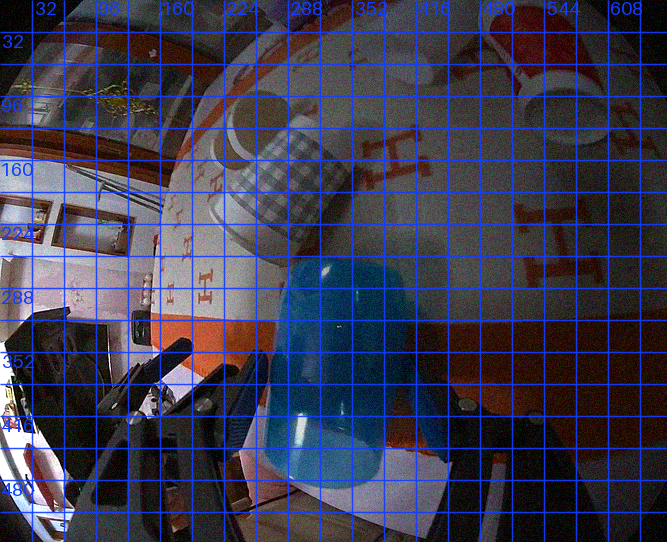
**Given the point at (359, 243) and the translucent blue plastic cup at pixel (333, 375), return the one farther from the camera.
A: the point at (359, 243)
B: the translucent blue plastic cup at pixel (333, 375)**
A: the point at (359, 243)

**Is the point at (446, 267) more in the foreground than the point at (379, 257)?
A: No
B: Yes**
B: Yes

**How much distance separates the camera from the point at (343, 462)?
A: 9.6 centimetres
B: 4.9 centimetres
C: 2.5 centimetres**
A: 9.6 centimetres

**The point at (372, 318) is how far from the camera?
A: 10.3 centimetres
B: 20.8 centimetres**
A: 10.3 centimetres

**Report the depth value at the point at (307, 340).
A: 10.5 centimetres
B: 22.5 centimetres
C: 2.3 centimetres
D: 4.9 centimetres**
A: 10.5 centimetres

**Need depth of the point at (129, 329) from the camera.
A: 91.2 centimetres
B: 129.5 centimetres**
B: 129.5 centimetres

